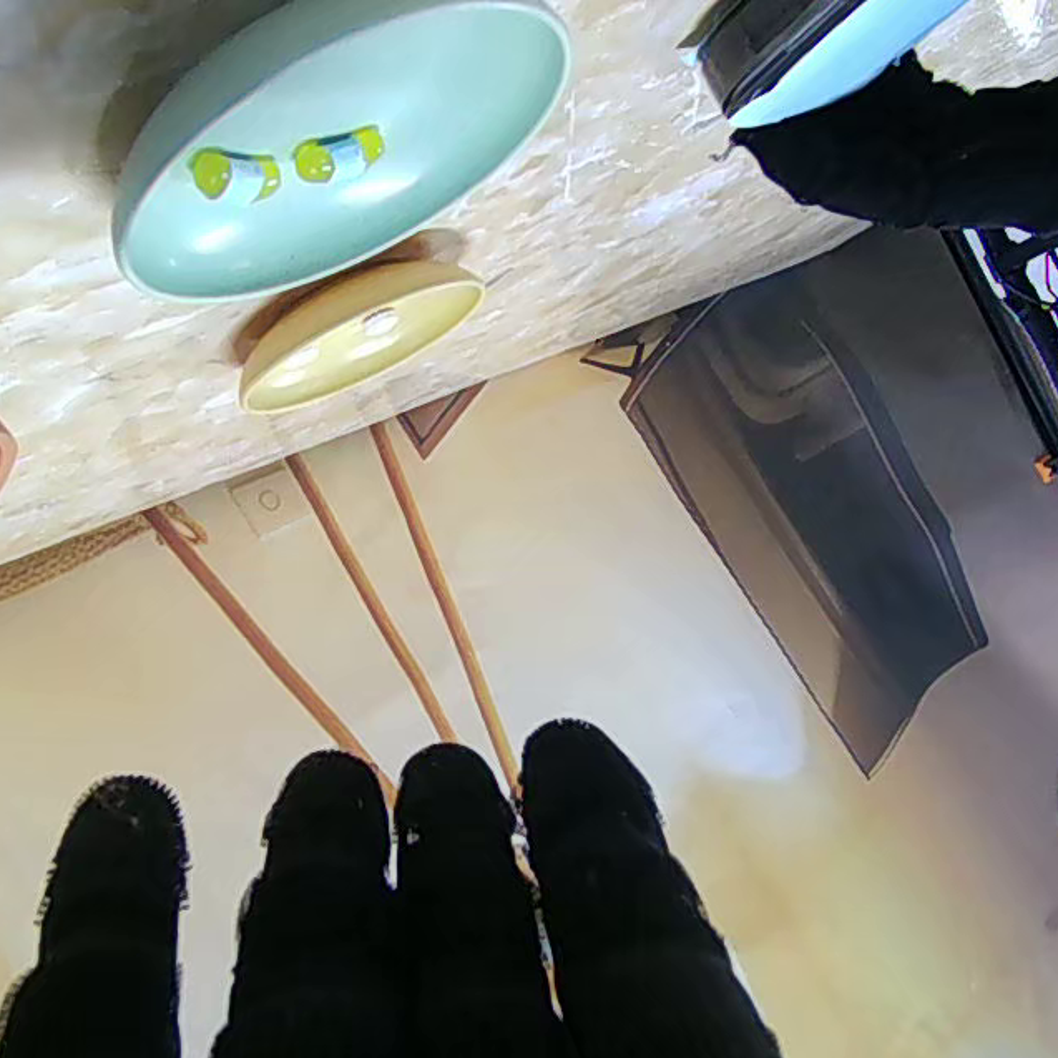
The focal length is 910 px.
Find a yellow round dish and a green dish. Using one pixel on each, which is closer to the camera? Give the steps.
Yellow round dish: pixel (369, 321), depth ~ 32.5 cm
Green dish: pixel (346, 118), depth ~ 19.7 cm
Comparison: 19.7 < 32.5
Answer: green dish
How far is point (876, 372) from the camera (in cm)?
95.2
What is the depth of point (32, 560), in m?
0.521
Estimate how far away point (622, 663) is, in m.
0.700
